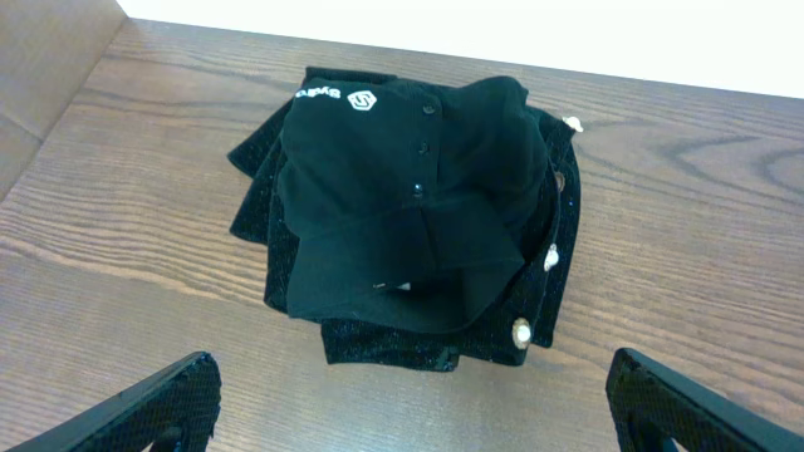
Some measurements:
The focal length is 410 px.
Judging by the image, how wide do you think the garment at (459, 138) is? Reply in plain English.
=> It's about 327mm across.
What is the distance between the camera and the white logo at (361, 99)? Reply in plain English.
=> Estimated at 354mm.
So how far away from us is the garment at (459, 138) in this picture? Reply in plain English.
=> Roughly 354mm from the viewpoint.
